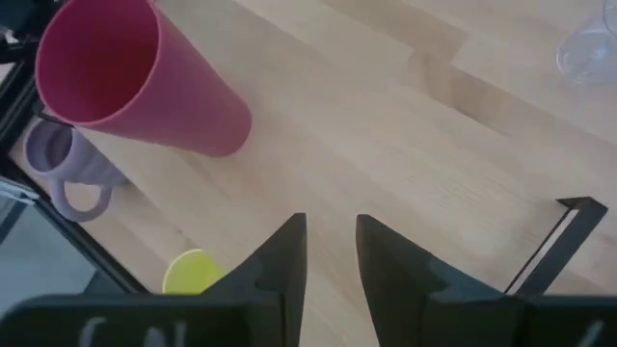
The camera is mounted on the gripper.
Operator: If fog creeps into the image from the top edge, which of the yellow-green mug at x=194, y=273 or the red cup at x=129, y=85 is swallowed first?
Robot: the red cup
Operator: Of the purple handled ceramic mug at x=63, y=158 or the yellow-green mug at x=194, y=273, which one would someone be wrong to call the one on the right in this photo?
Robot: the purple handled ceramic mug
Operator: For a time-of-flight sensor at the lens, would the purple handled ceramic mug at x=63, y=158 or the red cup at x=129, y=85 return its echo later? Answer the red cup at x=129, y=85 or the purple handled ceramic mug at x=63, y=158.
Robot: the purple handled ceramic mug
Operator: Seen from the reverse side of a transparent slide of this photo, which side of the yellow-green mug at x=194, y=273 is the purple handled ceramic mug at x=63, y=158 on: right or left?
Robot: right
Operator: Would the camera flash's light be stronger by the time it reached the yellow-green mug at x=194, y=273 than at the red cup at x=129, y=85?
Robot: no
